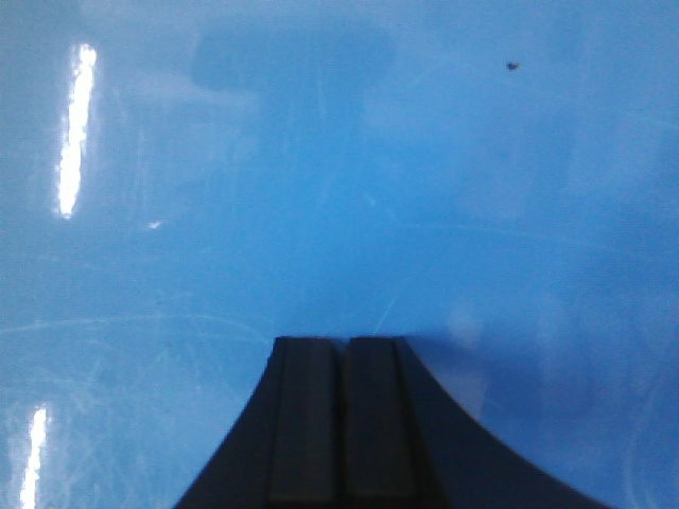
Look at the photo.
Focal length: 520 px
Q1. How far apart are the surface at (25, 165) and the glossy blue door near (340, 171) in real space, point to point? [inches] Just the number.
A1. 2.6

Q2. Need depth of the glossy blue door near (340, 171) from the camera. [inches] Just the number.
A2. 4.5

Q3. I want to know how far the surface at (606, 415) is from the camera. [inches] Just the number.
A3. 4.7

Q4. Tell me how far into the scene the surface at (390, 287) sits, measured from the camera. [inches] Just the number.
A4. 4.6

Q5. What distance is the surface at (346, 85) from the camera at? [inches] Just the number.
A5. 4.4

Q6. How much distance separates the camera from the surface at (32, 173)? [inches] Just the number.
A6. 4.4

